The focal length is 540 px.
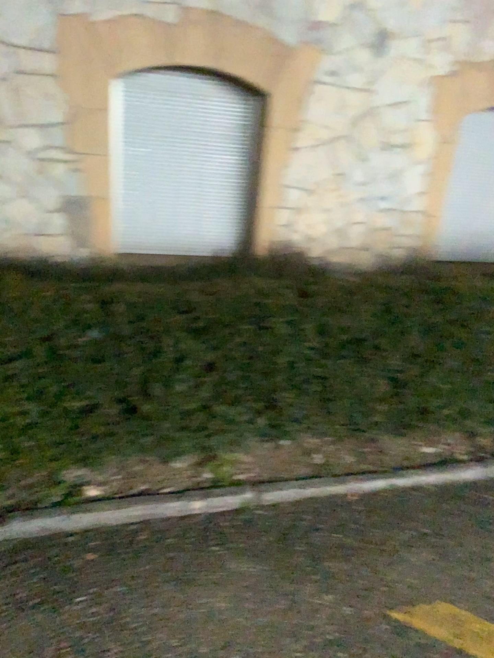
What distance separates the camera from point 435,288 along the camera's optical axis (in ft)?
7.46

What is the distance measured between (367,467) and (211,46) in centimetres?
369

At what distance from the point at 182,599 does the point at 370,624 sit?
1.89 ft

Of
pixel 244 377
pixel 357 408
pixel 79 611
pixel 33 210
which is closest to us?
pixel 79 611

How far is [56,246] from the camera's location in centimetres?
457

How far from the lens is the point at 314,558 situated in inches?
74.1

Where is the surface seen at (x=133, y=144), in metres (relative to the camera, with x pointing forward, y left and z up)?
(4.57, 0.94, 1.49)

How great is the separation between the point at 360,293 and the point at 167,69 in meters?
3.19

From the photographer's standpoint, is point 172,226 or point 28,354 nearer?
point 28,354

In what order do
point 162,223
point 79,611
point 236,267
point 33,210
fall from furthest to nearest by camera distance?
point 162,223 > point 33,210 > point 236,267 > point 79,611

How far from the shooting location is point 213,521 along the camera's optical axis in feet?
6.57

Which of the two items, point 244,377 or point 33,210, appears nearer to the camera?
point 244,377

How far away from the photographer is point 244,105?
4762mm

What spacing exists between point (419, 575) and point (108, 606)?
3.34 ft

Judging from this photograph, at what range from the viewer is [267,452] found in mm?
2316

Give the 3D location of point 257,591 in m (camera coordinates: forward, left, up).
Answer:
(1.74, -0.04, -0.86)

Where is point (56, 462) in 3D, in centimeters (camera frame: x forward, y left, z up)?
(194, 67, -50)

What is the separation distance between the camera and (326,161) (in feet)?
16.1

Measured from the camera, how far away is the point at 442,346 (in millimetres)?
2152

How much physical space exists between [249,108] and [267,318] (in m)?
3.38

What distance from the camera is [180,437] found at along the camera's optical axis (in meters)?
2.05

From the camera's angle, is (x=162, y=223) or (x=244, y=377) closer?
(x=244, y=377)

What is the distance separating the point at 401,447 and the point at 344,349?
67cm
